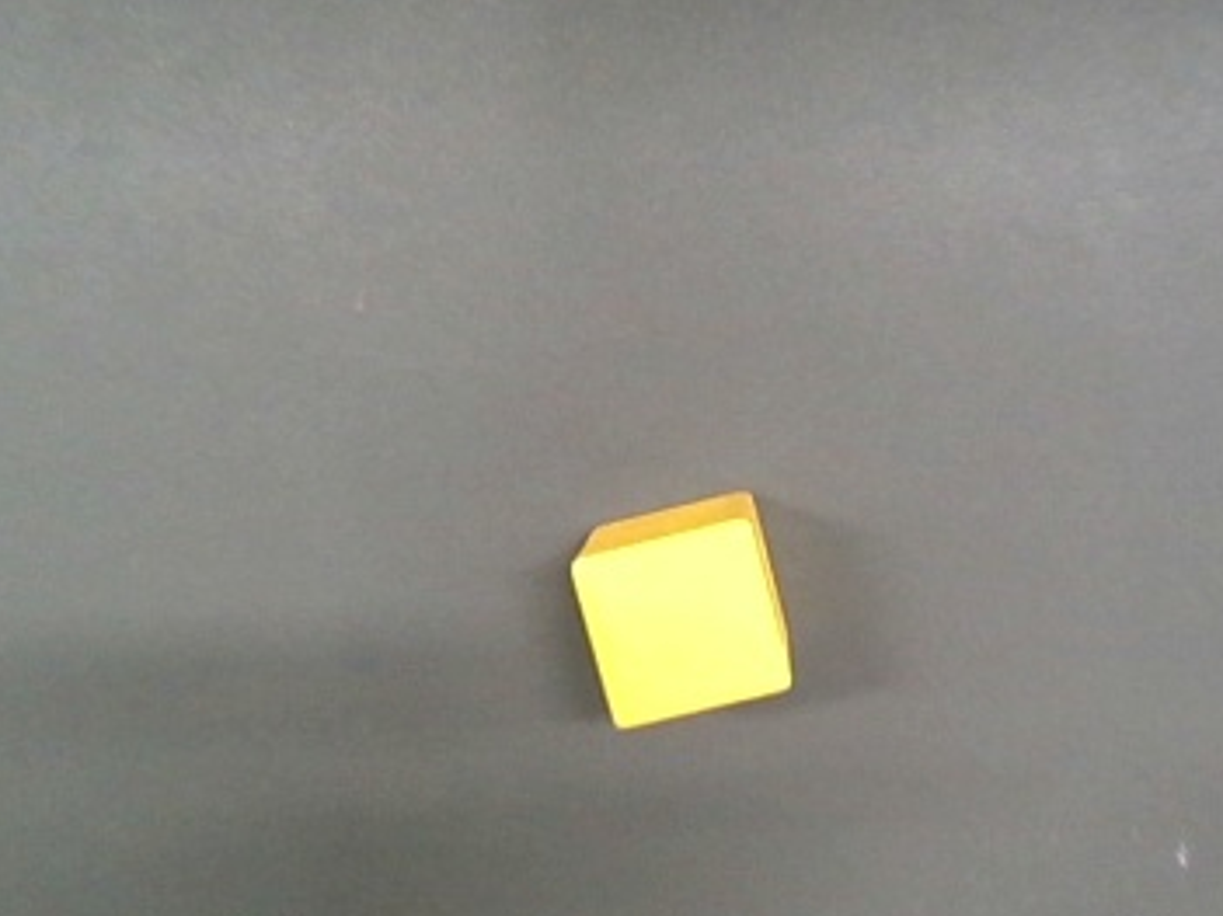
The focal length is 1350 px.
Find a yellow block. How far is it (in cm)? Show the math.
Position in the image: (677, 597)
Edges: (590, 634), (776, 587)
Apparent size = sqrt((776 - 590)^2 + (634 - 587)^2) = 192 px
Real size ≈ 5.2 cm
Distance = focal length * real size / apparent size = 1350 * 5.2 / 192 = 36.6 cm
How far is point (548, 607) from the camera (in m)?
0.419
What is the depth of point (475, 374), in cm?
40.8
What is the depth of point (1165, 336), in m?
0.409
